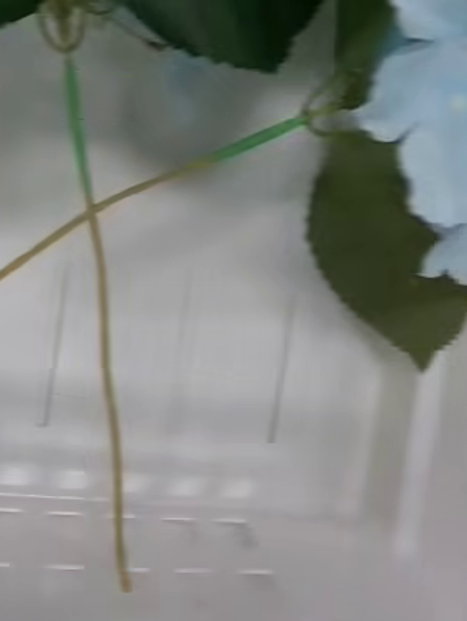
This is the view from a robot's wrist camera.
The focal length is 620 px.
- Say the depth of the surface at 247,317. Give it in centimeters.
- 29.9 cm.
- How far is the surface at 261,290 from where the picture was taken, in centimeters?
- 30.0 cm.
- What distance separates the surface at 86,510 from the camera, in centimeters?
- 27.6 cm.
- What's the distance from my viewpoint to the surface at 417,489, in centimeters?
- 34.4 cm.
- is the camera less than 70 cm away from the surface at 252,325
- Yes.
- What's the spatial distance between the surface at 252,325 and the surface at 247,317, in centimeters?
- 0.5 cm.
